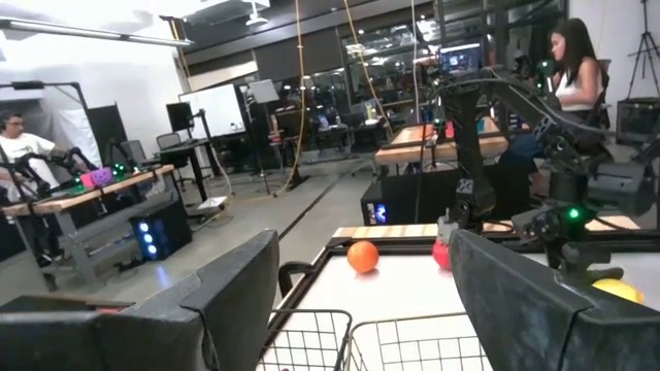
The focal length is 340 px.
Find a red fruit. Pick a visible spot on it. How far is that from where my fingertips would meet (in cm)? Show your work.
Where the fingertips would meet: at (364, 246), depth ≈ 11.0 cm
Red fruit: at (440, 248), depth ≈ 73.0 cm
Forward = object depth − fingertip depth = 73.0 − 11.0 = 62.0 cm
Right of the fingertips ≈ 22.5 cm
Down from the fingertips ≈ 11.3 cm
Total distance = √(forward² + right² + down²) = √(62.0² + 22.5² + 11.3²) = 66.9 cm
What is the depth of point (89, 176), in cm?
303.1
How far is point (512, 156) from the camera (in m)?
2.065
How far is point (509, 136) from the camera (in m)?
2.072
